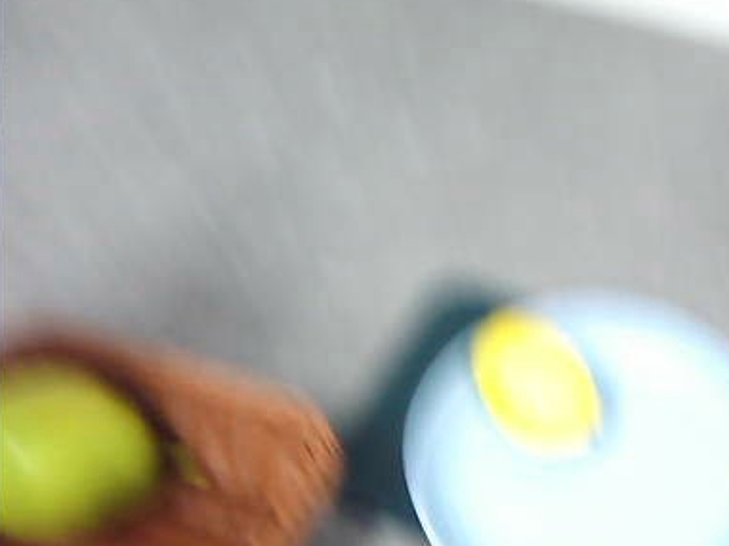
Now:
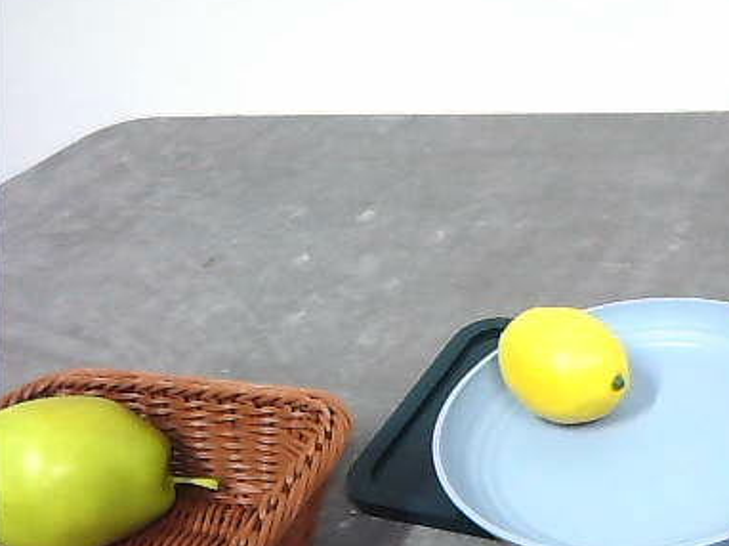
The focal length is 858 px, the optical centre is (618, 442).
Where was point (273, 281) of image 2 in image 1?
[227, 172]
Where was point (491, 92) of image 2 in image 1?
out of view
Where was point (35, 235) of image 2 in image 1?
out of view
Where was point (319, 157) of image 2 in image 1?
out of view
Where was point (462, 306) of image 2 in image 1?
[431, 250]
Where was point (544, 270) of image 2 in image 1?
[517, 216]
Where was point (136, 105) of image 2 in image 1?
out of view
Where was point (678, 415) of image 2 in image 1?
[634, 438]
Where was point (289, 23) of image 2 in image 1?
out of view
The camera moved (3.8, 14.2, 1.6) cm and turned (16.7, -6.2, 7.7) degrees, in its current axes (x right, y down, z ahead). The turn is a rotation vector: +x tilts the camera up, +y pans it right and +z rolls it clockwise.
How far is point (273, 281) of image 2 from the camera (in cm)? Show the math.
Same point in image 1: (227, 172)
Lens distortion: small
With the camera's turn undone = (227, 172) rotated by (-16.7, 6.2, -7.7) degrees = (333, 479)
Disparity in y = 479 - 281 = 198 px
Pixels from centre = 479 - 442 = 37 px
Depth = (focal length * move down - pixels from centre * move ahead) / disparity = (858 * 14.2 - 37 * 1.6) / 198 = (12183.6 - 59.2) / 198 = 12124.4 / 198 = 61.2 cm
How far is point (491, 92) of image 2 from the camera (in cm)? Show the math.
Same point in image 1: out of view, so can't triangulate
Estimated depth ~ 78.3 cm
